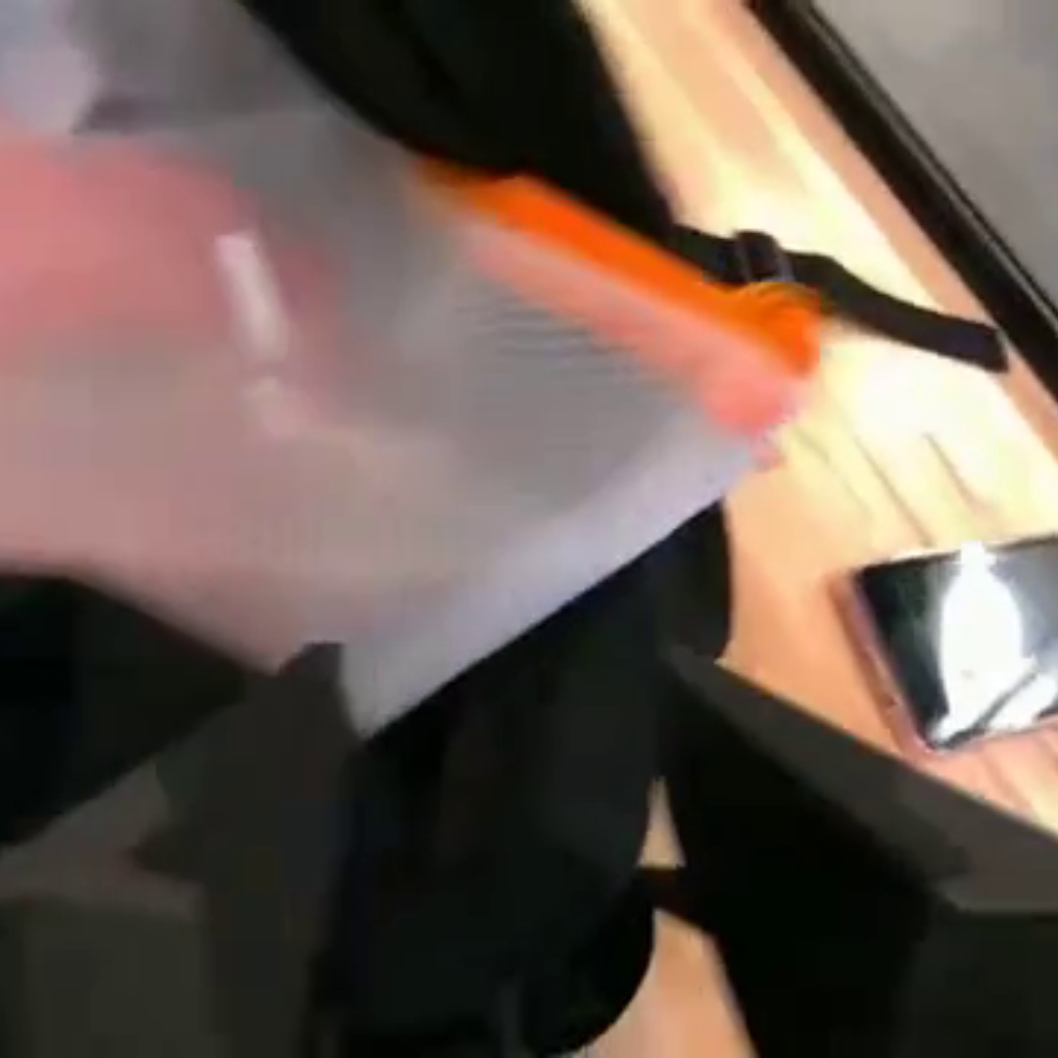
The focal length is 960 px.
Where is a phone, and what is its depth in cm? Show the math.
Location: (1003, 633)
Edge pixels: (983, 544), (1033, 728)
Apparent size = √((1033 − 983)² + (728 − 544)²) = 191 px
Physical size ≈ 7.5 cm
Depth = focal length × physical size ÷ apparent size = 960 × 7.5 ÷ 191 = 37.7 cm
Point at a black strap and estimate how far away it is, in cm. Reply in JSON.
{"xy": [745, 260], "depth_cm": 41.8}
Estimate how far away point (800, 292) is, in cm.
42.4
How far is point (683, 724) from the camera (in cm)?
9.6
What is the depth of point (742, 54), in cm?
49.1
